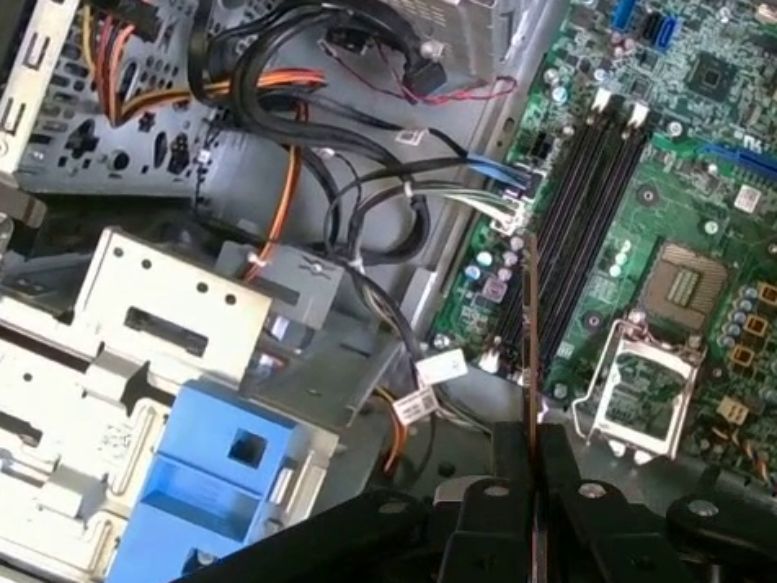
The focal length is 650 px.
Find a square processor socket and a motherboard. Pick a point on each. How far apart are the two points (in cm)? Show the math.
Square processor socket: pixel (688, 280), depth ≈ 35.6 cm
Motherboard: pixel (753, 177), depth ≈ 35.2 cm
Difference across the image ≈ 6.6 cm
Depth difference = 35.6 - 35.2 = 0.4 cm
Total distance = √(difference across the image² + depth difference²) = √(6.6² + 0.4²) = 6.6 cm
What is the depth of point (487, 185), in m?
0.35
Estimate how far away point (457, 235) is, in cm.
36.3
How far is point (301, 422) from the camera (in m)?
0.22
